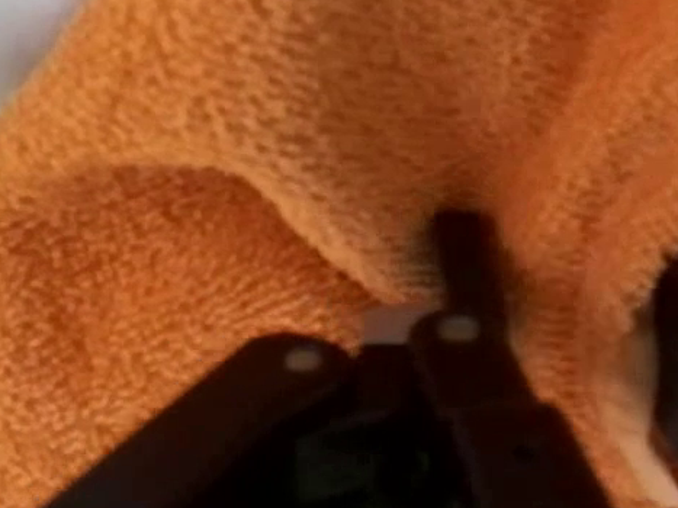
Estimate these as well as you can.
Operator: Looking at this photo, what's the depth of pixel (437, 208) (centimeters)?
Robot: About 15.3 cm from the camera.
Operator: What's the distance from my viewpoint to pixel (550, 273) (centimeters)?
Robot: Somewhere near 14.9 cm.
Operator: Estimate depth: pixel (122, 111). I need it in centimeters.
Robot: Estimated at 13.5 cm.
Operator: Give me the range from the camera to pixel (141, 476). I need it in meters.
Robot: Maybe 0.102 m.
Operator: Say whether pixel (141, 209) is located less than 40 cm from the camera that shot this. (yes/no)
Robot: Yes.
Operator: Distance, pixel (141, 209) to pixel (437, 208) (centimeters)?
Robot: Just about 4.2 cm.
